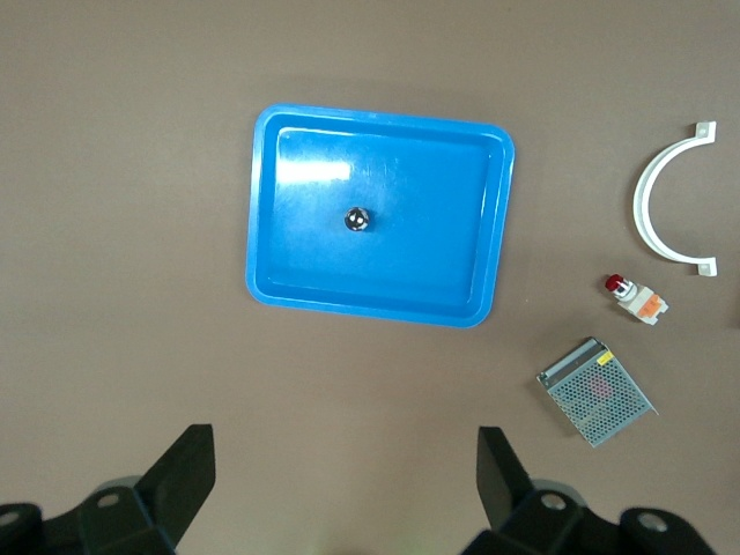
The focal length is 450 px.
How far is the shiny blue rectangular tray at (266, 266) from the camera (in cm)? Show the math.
Actual size ≈ 33.4 cm
Edge pixels: (249, 201), (503, 229)
Size in the image = √((503 − 249)² + (229 − 201)²) = 256 px
Distance from the camera = focal length × actual size ÷ size in the image = 450 × 33.4 ÷ 256 = 58.7 cm
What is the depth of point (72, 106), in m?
0.602
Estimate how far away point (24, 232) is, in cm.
63.3
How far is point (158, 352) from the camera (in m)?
0.654
